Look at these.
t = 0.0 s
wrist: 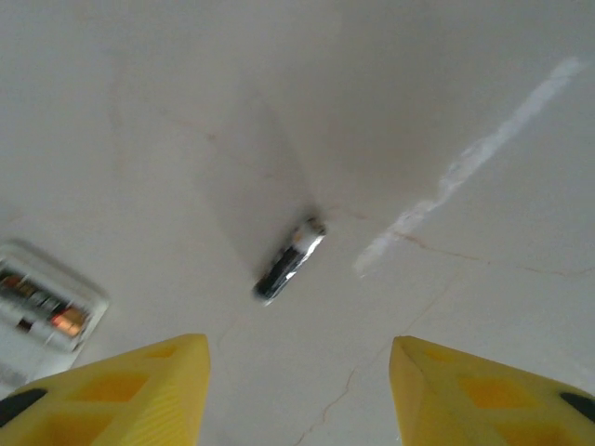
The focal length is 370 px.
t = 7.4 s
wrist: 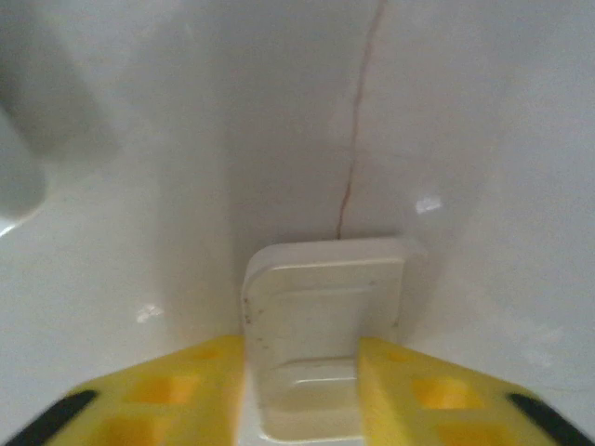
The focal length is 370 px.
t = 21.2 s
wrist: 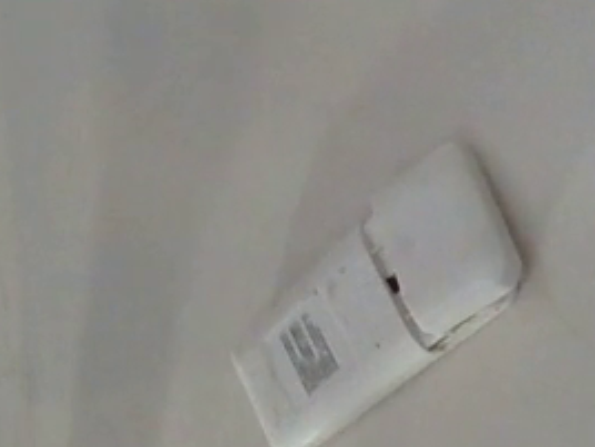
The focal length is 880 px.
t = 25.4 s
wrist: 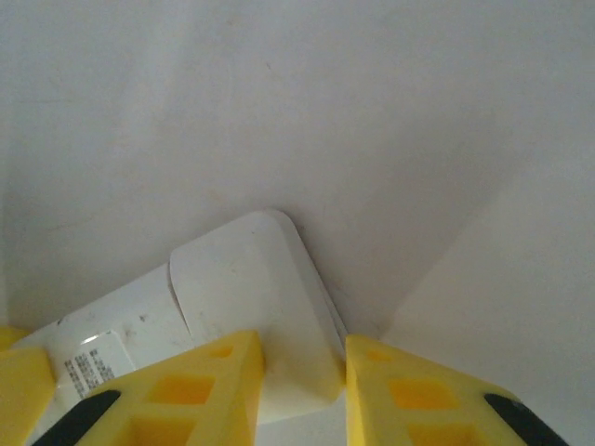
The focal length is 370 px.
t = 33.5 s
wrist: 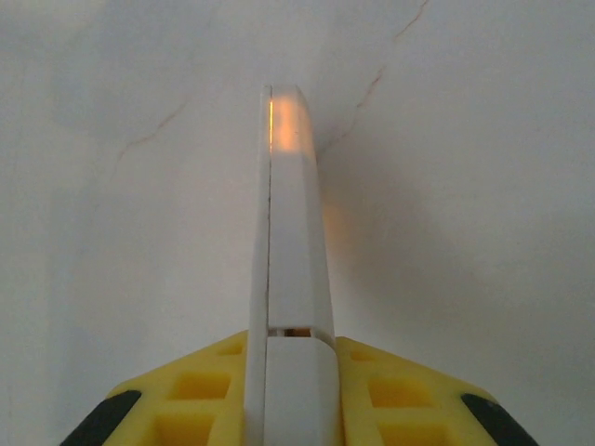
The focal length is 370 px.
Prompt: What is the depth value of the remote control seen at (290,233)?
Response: 0.081 m

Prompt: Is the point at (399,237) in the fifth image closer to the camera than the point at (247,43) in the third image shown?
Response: Yes

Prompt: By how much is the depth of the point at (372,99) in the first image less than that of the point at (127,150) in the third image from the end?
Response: 0.334 m

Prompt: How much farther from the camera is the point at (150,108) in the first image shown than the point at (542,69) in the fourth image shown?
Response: 0.043 m

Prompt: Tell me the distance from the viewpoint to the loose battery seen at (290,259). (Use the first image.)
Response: 0.136 m

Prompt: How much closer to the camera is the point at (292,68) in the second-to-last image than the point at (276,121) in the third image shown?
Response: 0.260 m

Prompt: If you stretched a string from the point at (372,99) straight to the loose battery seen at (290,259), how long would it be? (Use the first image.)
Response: 0.063 m

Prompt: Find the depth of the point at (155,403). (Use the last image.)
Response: 0.060 m

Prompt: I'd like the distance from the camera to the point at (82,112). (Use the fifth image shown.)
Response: 0.296 m

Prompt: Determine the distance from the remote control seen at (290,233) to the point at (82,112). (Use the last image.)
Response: 0.291 m

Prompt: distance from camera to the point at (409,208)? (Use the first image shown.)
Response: 0.121 m

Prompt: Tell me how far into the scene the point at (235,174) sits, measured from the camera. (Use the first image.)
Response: 0.127 m

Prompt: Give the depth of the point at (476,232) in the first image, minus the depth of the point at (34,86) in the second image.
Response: 0.058 m

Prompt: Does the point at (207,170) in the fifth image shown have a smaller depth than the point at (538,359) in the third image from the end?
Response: Yes

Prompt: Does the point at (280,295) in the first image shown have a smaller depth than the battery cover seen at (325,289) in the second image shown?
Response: No

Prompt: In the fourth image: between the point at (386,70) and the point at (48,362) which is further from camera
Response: The point at (48,362)

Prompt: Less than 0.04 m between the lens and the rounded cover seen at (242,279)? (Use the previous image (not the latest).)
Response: No

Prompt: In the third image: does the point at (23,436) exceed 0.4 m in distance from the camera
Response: Yes

